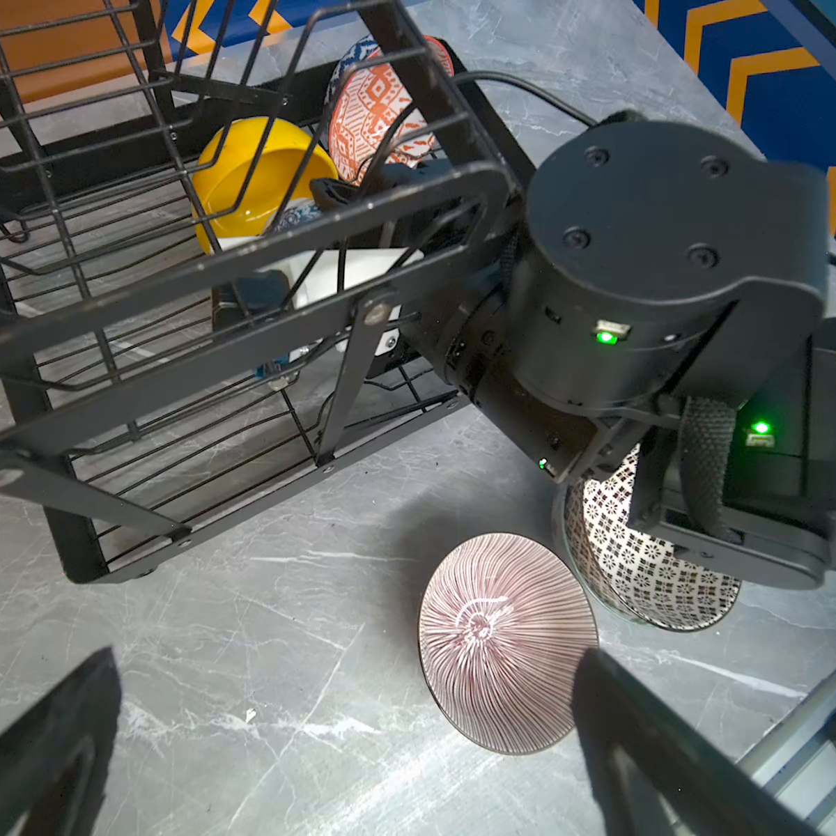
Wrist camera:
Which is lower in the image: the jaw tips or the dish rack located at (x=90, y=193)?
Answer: The jaw tips.
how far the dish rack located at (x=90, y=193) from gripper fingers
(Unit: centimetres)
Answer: About 42.6 centimetres.
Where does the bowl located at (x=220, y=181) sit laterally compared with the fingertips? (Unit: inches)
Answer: 3.1 inches to the left.
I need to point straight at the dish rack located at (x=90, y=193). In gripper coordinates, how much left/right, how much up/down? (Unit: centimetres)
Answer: 21.1 centimetres to the left; 6.3 centimetres up.
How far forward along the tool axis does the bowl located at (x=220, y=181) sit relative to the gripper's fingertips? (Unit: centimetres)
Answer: About 26.8 centimetres.
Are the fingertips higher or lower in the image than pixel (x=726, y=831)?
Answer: Higher.
